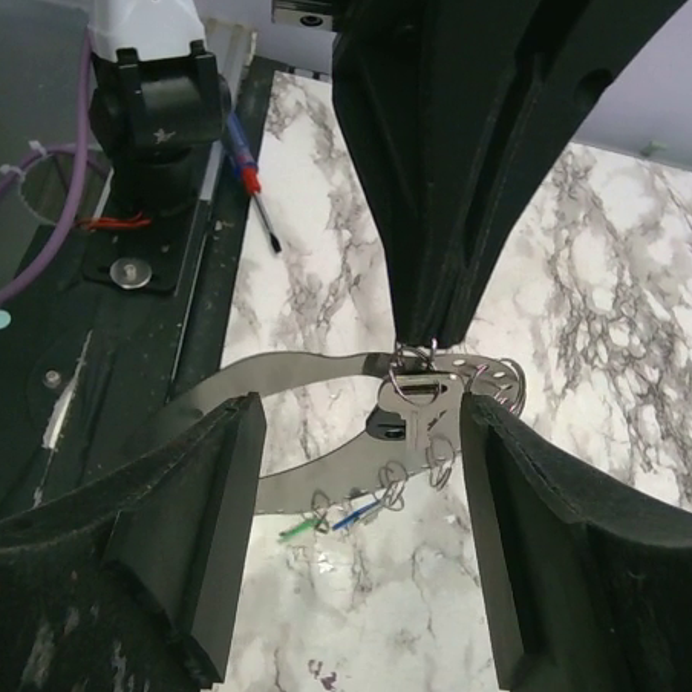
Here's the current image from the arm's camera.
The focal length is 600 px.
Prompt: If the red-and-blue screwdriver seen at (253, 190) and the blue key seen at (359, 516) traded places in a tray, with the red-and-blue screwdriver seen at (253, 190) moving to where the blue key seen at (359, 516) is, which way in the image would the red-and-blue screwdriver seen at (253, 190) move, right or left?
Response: Right

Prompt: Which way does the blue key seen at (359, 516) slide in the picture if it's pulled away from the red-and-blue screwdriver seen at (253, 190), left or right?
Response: Right

